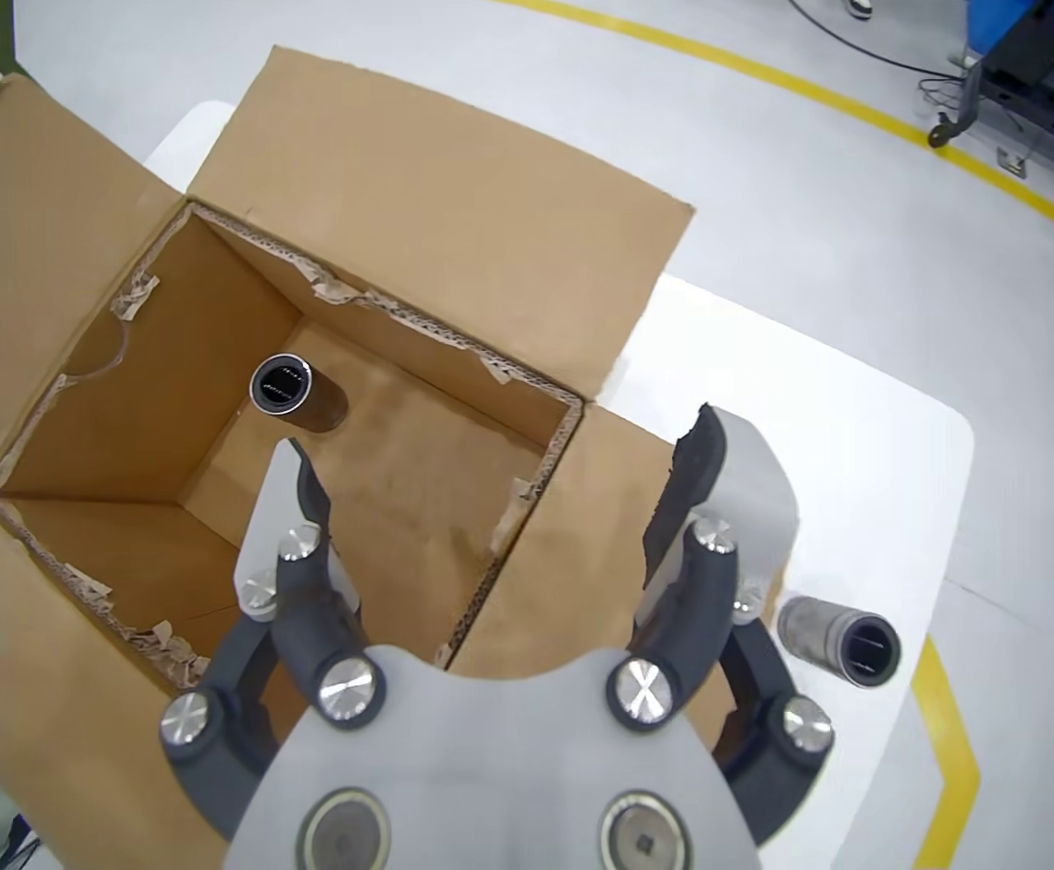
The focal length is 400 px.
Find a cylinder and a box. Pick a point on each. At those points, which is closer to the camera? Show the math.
Cylinder: pixel (286, 388), depth ≈ 33.2 cm
Box: pixel (466, 270), depth ≈ 21.7 cm
Depths: 21.7 < 33.2
Answer: box
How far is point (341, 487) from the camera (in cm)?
35.4
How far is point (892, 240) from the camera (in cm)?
109.8
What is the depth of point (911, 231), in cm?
110.3
